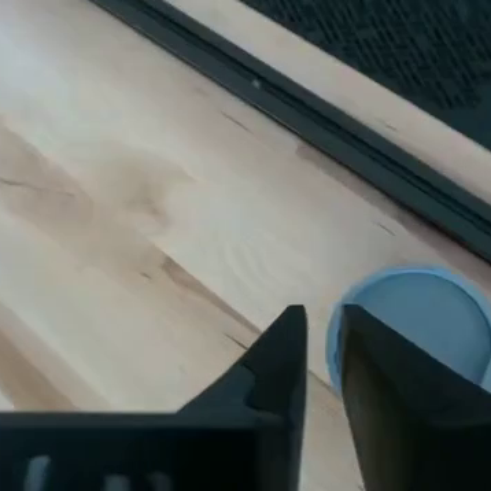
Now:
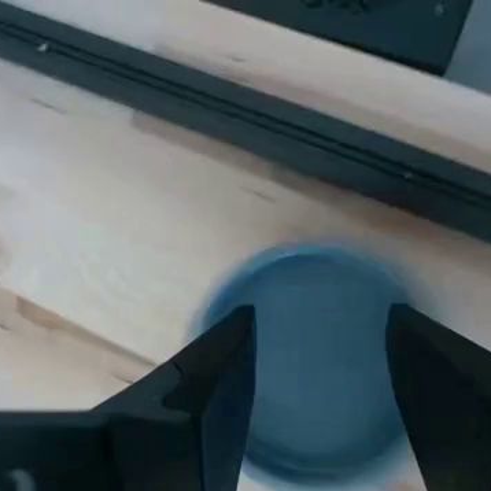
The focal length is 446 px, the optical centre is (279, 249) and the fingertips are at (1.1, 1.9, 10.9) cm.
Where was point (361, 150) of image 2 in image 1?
[471, 211]
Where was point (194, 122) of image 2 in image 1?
[348, 162]
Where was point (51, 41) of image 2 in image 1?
[264, 81]
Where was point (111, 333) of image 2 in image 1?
[234, 302]
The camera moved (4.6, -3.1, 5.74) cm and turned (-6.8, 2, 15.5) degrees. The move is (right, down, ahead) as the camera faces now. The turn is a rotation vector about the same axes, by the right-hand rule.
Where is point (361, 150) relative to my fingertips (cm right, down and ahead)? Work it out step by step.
Match in image 1: (471, 211)
Lens distortion: small
With the camera's turn undone = (471, 211) rotated by (6.8, -2, -15.5) degrees = (433, 110)
Disparity in x = 433 - 361 = 72 px
Pixels from centre = 433 - 279 = 154 px
Depth = (focal length * move right - pixels from centre * move ahead) / disparity = (446 * 4.6 - 154 * 5.74) / 72 = (2051.6 - 883.96) / 72 = 1167.64 / 72 = 16.2 cm
Right of the camera = (x - centre x) * depth / focal length = (361 - 279) * 16.2 / 446 = 3.0 cm
Down from the camera = (y - centre y) * depth / focal length = (150 - 249) * 16.2 / 446 = -3.6 cm
Offset = (right, down, depth) - fingertips = (3.0, -3.6, 16.2) - (1.1, 1.9, 10.9) = (1.9, -5.5, 5.3) cm
Between the fingers? no
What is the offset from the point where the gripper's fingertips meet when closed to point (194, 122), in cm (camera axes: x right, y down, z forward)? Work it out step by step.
Match in image 1: (348, 162)
Lens distortion: small
With the camera's turn undone = (348, 162) rotated by (6.8, -2, -15.5) degrees = (301, 93)
Disparity in x = 301 - 194 = 107 px
Pixels from centre = 301 - 279 = 22 px
Depth = (focal length * move right - pixels from centre * move ahead) / disparity = (446 * 4.6 - 22 * 5.74) / 107 = (2051.6 - 126.28) / 107 = 1925.32 / 107 = 18.0 cm
Right of the camera = (x - centre x) * depth / focal length = (194 - 279) * 18.0 / 446 = -3.4 cm
Down from the camera = (y - centre y) * depth / focal length = (122 - 249) * 18.0 / 446 = -5.1 cm
Offset = (right, down, depth) - fingertips = (-3.4, -5.1, 18.0) - (1.1, 1.9, 10.9) = (-4.5, -7.0, 7.1) cm
Between the fingers? no
